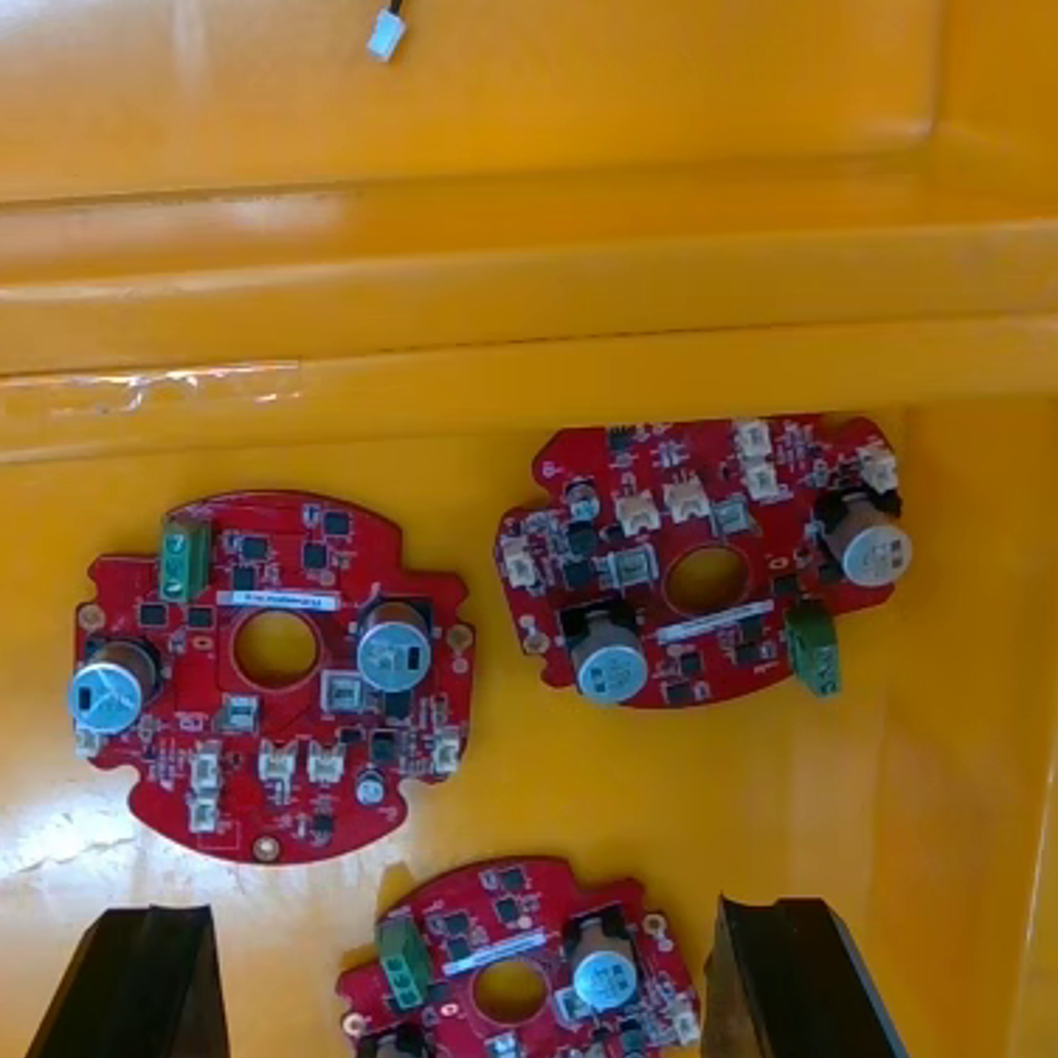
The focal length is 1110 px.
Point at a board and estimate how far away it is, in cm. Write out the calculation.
Position in the image: (212, 755)
Endpoints: (74, 678), (471, 678)
Size in the image = 471 - 74 = 397 px
True size ≈ 8.8 cm
Distance from the camera = focal length × true size / size in the image = 1110 × 8.8 / 397 = 24.6 cm
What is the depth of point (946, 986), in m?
0.25
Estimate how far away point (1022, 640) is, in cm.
21.3
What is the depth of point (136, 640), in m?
0.25
